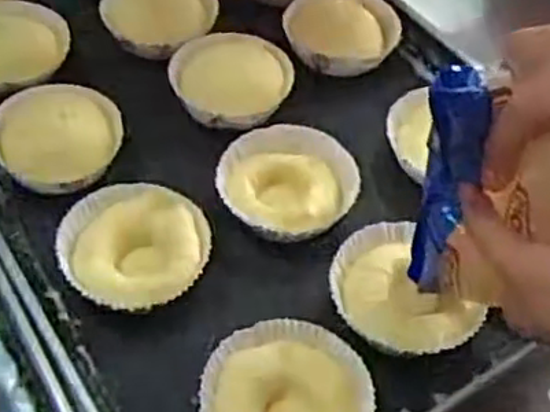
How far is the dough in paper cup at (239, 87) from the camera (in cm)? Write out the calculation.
Edges: (168, 79), (294, 79)
True span ≈ 10.2 cm
Span in the image = 294 - 168 = 126 px
Focal length ≈ 840 px
Depth = focal length · true span / span in the image = 840 · 10.2 / 126 = 68.0 cm
